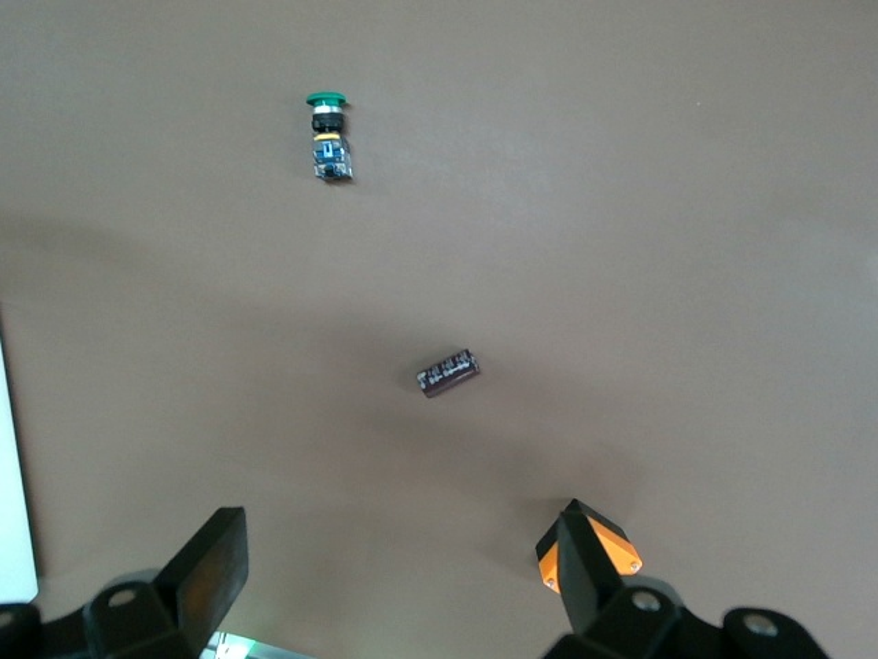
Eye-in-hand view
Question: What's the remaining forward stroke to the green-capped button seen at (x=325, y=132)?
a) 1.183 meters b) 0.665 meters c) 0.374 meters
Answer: c

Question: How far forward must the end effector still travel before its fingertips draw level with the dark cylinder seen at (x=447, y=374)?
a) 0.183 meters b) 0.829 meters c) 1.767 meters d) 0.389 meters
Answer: d

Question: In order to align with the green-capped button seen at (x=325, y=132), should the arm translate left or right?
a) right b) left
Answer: b

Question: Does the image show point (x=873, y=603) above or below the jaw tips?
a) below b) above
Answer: a

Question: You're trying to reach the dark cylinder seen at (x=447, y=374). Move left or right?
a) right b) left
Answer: a

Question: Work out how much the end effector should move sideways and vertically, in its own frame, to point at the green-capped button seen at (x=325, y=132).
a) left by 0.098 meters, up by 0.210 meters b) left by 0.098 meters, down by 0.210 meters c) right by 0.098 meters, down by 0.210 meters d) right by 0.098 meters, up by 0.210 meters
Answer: a

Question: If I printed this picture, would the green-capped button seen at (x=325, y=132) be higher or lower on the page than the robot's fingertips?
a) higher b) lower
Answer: a

